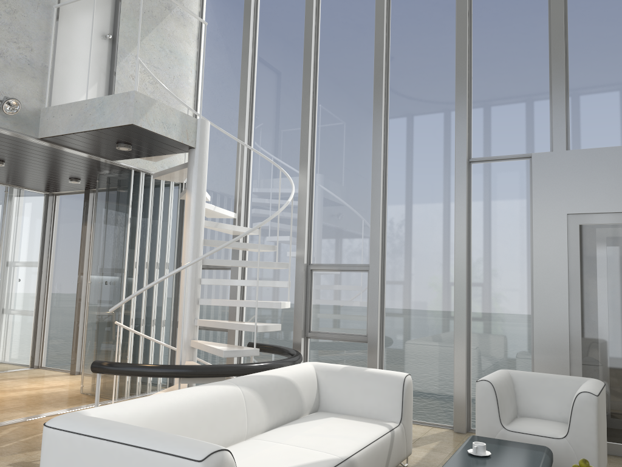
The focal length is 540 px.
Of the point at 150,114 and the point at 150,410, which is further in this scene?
the point at 150,114

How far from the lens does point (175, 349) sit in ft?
20.3

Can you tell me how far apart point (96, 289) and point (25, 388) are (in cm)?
154

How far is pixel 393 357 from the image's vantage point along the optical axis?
18.7ft

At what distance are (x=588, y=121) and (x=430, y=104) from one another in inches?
61.2

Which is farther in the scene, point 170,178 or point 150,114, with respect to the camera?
point 170,178

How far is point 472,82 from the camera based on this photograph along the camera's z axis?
18.5 feet

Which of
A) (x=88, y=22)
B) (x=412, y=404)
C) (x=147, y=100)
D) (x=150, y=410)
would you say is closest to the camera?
(x=150, y=410)

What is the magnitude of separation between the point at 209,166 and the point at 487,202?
11.8 feet

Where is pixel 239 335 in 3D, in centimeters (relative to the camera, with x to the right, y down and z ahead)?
(-88, 125, 659)

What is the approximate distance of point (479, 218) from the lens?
5452 millimetres

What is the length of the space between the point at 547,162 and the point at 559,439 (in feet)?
8.44

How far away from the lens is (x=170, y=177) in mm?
6111

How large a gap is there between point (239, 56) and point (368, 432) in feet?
17.2

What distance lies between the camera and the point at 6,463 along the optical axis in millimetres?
3901

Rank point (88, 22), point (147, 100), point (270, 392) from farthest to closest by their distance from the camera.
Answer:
point (88, 22) → point (147, 100) → point (270, 392)

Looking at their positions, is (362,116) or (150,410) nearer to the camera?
(150,410)

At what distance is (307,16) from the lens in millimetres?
6550

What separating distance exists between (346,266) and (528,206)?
199cm

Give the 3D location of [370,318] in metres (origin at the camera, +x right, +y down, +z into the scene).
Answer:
(0.63, 0.91, 5.75)

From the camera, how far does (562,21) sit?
5.19 metres

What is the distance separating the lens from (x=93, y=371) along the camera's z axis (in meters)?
4.28

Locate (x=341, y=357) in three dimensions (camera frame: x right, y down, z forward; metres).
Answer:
(0.34, 1.37, 5.98)
